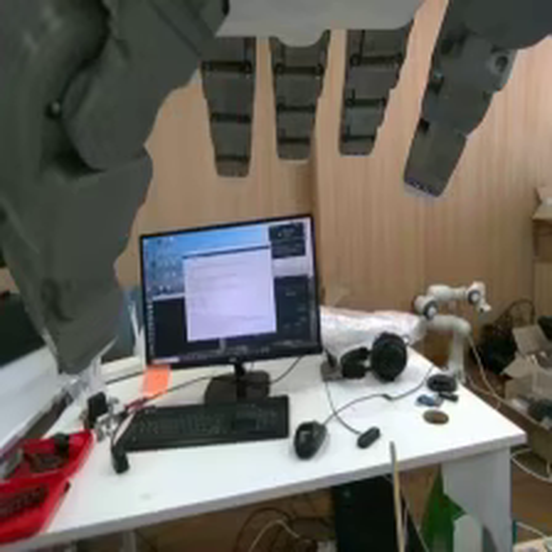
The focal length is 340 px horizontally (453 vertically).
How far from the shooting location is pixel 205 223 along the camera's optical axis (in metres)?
2.749

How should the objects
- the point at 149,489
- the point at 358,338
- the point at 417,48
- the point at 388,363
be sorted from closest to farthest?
the point at 149,489 → the point at 388,363 → the point at 358,338 → the point at 417,48

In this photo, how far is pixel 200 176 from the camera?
270.7cm

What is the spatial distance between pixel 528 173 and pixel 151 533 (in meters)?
3.439

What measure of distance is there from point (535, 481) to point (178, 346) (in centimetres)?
188.9

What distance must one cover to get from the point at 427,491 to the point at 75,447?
1.606 meters

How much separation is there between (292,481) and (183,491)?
0.226 meters

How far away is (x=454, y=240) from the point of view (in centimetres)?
287.3

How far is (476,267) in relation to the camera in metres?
2.923

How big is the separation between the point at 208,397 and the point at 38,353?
621mm

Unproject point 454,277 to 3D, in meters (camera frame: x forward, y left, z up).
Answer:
(2.902, -1.512, -0.016)

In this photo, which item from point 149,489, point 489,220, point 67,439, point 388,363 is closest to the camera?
point 149,489

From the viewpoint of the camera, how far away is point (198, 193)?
107.04 inches

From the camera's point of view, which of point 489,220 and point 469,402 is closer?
point 469,402

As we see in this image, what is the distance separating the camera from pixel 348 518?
959mm

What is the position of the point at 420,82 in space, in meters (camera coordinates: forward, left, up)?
(2.602, -1.091, 1.125)

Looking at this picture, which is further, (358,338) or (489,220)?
(489,220)

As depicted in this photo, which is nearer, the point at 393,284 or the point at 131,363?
the point at 131,363

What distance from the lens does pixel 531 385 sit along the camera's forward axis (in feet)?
6.555

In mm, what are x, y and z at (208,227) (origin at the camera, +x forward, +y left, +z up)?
(1049, 221, 110)

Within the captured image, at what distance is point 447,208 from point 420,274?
1.725 feet

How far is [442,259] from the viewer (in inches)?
113.04

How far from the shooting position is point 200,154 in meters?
2.691
